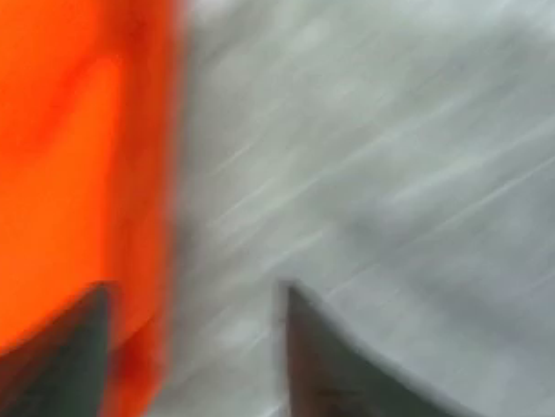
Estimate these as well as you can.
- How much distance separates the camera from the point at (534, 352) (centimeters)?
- Approx. 22.0 centimeters
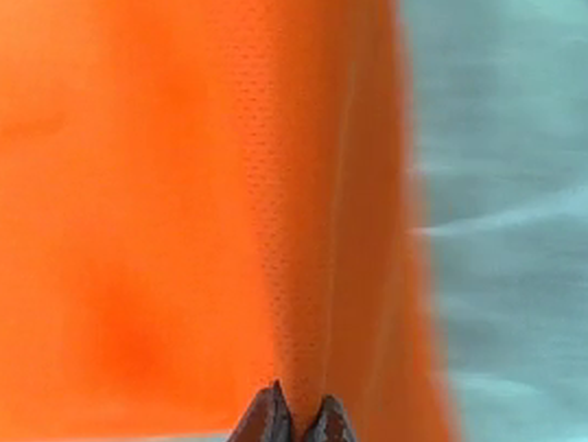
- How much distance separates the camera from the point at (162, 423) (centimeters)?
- Approx. 25.9 centimeters
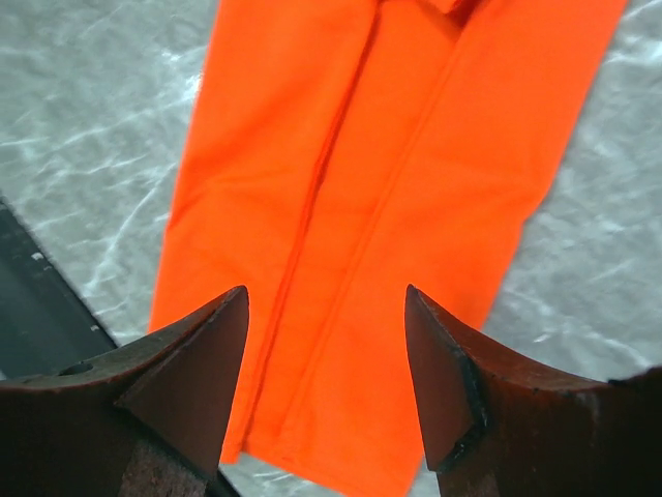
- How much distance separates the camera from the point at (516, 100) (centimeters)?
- Approx. 24.7 centimeters
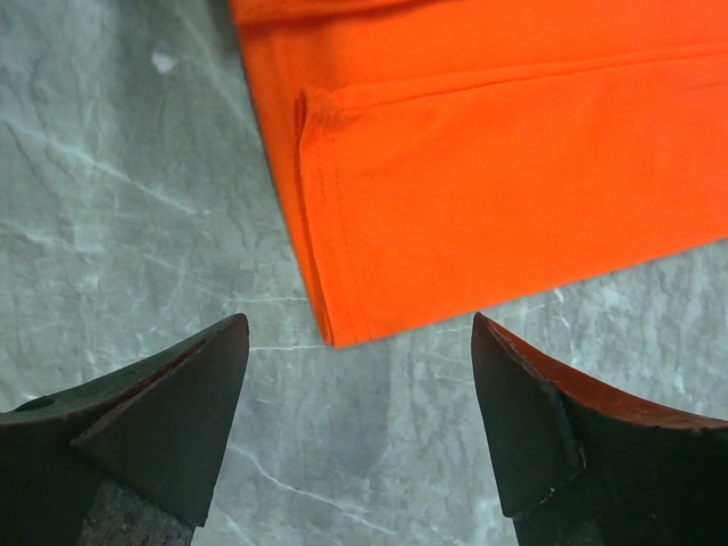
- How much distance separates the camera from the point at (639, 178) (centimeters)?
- Approx. 21.7 centimeters
